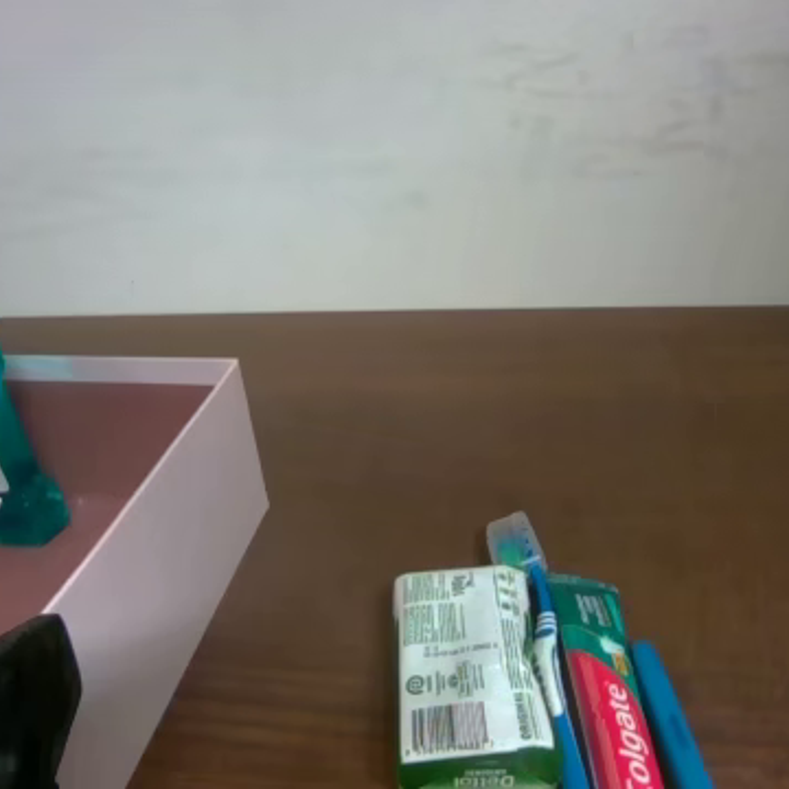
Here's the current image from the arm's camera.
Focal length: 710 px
**Teleop here — fingers closer to the blue toothbrush @ <513, 544> or the toothpaste box @ <621, 752>?**
the toothpaste box

